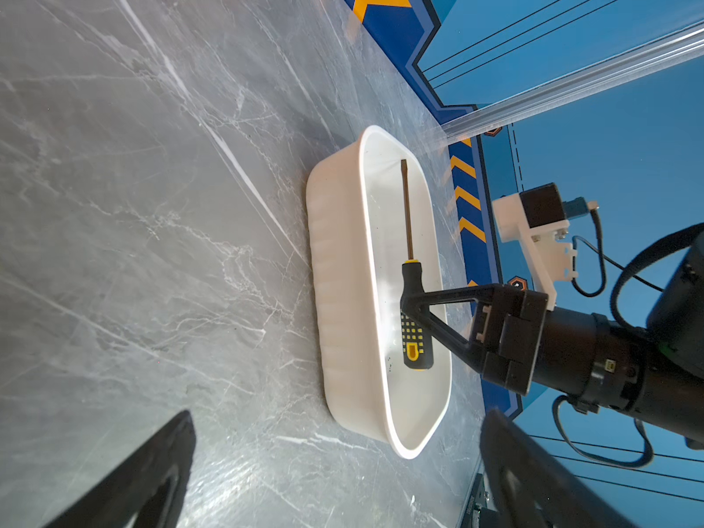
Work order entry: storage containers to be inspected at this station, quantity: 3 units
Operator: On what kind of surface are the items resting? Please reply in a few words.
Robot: A grey, marble-patterned surface
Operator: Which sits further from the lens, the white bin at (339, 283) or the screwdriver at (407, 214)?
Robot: the screwdriver
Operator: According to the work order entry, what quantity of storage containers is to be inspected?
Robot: The quantity to be inspected is 3 units.
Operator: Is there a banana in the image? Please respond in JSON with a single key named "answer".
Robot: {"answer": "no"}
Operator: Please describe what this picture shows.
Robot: A black robotic arm holds a screwdriver with a black and yellow handle in a white container on a grey marbled surface, with a blue backdrop behind it.
